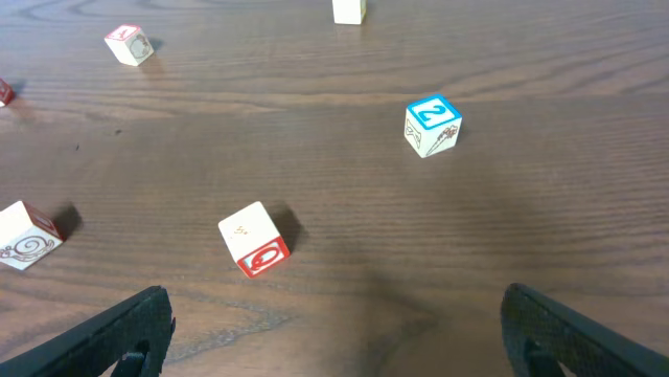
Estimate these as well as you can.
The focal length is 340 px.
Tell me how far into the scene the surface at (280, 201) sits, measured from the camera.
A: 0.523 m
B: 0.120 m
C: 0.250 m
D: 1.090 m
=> C
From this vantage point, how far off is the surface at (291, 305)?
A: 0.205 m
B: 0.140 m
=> A
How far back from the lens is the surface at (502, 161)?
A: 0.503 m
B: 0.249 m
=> B
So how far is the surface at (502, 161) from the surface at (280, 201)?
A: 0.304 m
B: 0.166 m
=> B
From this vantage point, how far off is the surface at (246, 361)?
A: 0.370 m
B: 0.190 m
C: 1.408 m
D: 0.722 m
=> B
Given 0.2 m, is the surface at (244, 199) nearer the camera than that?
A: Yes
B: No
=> B
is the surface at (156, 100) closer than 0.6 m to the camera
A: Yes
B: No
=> A
